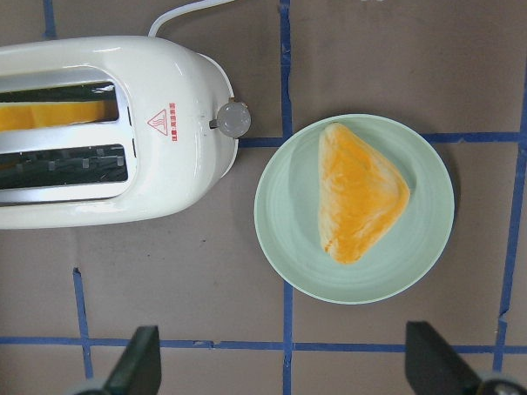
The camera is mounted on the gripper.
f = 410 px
Question: The toaster: lateral and vertical shift needed to align the TCP (cm)? Answer in JSON. Count left and up as positive.
Answer: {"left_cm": 11.8, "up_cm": 8.3}

Question: What is the depth gap between the gripper fingertips and the toaster, along the approach direction only (cm)? Answer in JSON.
Answer: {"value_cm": 12.5}

